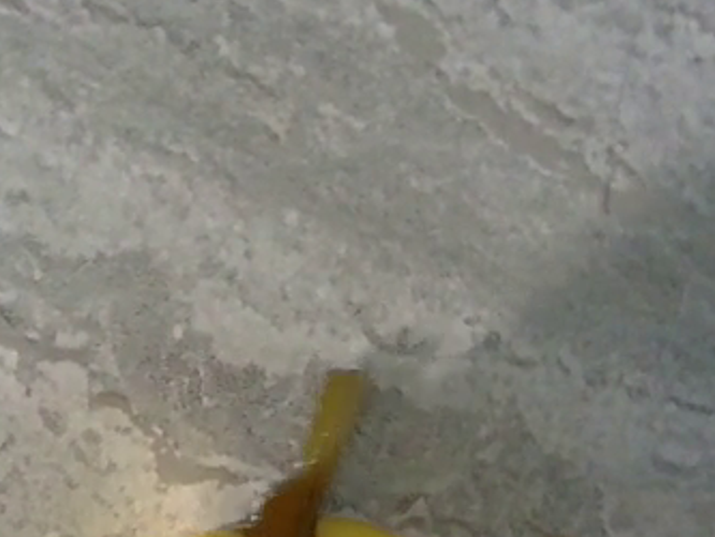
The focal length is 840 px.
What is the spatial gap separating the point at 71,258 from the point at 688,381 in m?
0.069

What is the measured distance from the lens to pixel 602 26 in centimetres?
8.7

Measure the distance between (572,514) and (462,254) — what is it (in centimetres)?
3.3

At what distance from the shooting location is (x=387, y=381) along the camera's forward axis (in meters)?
0.093

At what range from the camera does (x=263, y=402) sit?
9.2cm

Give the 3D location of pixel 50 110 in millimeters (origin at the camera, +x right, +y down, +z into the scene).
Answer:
(-31, -16, 83)

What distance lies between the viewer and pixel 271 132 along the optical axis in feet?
0.282

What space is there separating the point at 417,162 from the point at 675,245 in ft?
0.096

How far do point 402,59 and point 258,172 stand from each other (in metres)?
0.019

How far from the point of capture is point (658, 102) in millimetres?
89

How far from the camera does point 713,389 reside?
0.097m

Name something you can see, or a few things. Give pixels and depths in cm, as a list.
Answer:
- tabletop (484,63): 8.7 cm
- key (314,460): 9.4 cm

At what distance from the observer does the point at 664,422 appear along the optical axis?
0.319ft

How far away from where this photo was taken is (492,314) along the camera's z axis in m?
0.092

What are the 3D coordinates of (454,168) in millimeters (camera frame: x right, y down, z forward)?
(10, -10, 89)
